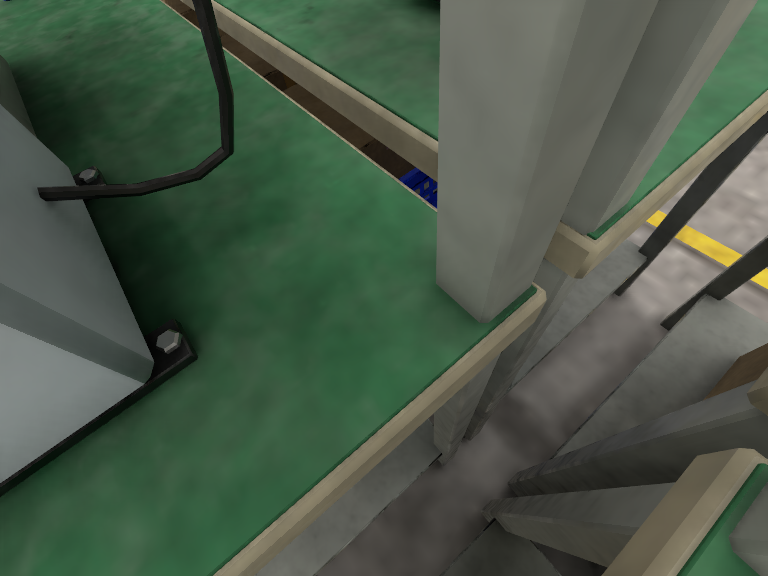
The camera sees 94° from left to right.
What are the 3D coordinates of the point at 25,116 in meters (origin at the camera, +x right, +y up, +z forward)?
(-0.355, 0.170, 0.352)

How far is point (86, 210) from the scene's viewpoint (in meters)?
0.252

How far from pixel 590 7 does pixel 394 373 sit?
15.4cm

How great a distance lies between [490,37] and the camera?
0.086m

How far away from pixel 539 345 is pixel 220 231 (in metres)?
0.763

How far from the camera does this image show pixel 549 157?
0.343 feet

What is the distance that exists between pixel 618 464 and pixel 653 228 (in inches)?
43.88

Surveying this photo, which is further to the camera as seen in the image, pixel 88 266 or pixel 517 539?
pixel 517 539

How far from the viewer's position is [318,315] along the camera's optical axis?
0.674ft

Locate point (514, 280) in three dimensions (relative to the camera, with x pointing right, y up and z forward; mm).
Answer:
(62, 4, 169)

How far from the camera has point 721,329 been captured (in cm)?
79.4

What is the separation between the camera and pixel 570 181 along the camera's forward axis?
5.11 inches

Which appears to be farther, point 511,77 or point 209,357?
point 209,357

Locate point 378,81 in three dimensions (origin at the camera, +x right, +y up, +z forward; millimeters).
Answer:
(-5, 189, 326)

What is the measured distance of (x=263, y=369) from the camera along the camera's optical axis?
0.192 metres

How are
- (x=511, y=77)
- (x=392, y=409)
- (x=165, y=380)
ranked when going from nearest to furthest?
1. (x=511, y=77)
2. (x=392, y=409)
3. (x=165, y=380)

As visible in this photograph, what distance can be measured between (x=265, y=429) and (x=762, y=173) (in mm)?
1801

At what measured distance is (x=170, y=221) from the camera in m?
0.261

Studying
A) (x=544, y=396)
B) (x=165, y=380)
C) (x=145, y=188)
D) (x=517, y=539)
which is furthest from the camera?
(x=544, y=396)

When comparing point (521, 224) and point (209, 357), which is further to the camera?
point (209, 357)

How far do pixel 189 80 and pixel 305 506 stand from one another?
0.411 metres

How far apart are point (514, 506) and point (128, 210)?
1.988ft

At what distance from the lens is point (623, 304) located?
3.447 ft
